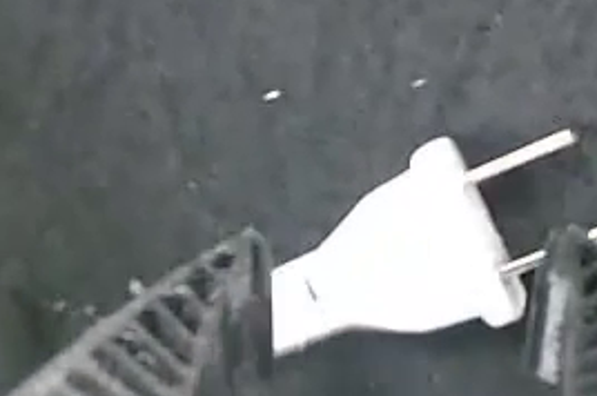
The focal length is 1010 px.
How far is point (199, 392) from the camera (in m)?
0.101
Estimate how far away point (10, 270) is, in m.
0.150
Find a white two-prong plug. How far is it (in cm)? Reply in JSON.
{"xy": [417, 261], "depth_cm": 12.9}
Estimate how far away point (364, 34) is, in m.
0.134
